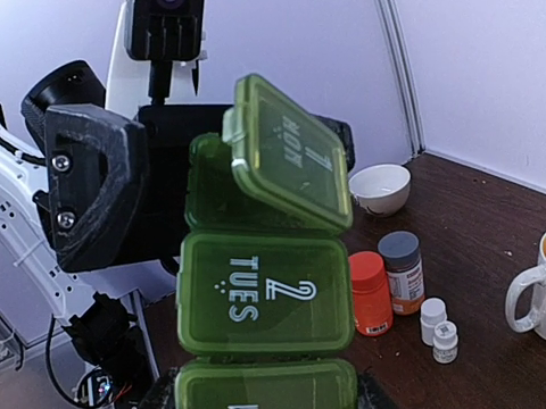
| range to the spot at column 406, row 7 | 28 inches |
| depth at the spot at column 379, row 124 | 34 inches |
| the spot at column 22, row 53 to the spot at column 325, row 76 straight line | 23 inches |
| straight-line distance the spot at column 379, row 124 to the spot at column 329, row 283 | 33 inches |
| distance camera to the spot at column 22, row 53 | 20 inches |
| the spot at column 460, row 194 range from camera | 27 inches |
